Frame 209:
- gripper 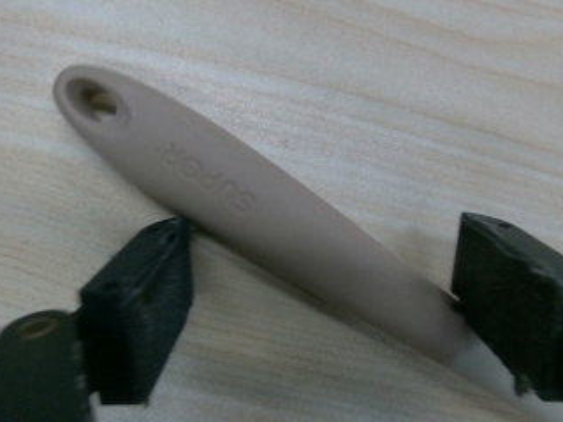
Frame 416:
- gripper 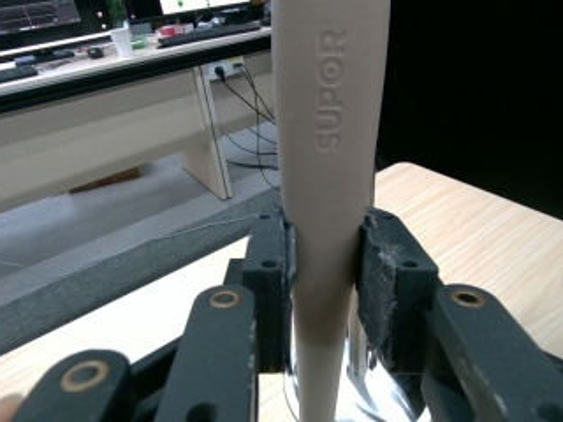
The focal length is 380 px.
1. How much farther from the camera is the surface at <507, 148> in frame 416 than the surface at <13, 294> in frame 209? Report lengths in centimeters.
88.5 cm
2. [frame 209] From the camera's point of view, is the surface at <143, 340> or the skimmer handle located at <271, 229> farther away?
the skimmer handle located at <271, 229>
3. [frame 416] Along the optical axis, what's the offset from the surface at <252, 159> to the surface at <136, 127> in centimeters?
-76.3 cm
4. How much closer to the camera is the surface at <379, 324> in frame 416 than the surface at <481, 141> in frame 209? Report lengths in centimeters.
3.3 cm
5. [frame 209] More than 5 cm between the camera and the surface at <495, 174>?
yes
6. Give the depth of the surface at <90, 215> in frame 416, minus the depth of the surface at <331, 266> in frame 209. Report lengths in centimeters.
200.4 cm
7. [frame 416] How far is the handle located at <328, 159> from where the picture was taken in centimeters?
8.7 cm
